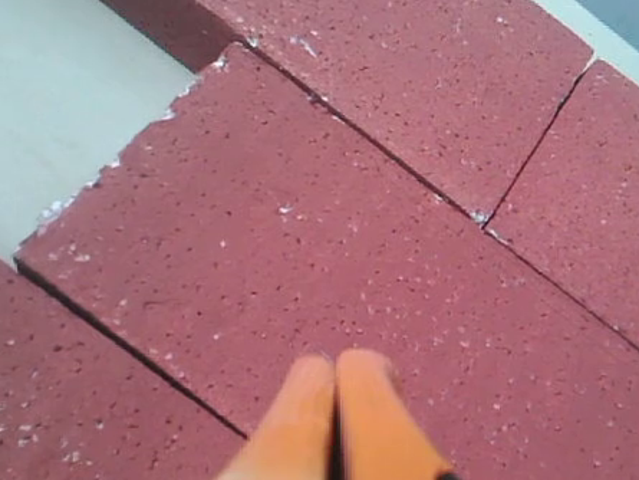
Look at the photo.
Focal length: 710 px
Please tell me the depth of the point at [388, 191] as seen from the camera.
roughly 275 millimetres

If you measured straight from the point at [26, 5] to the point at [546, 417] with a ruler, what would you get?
roughly 275 millimetres

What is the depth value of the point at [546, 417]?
roughly 260 millimetres

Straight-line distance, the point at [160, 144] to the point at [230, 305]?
roughly 64 millimetres

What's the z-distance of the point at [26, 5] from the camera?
roughly 314 millimetres

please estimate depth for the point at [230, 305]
roughly 244 millimetres

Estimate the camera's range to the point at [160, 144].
roughly 257 millimetres

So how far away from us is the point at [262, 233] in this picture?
roughly 256 millimetres

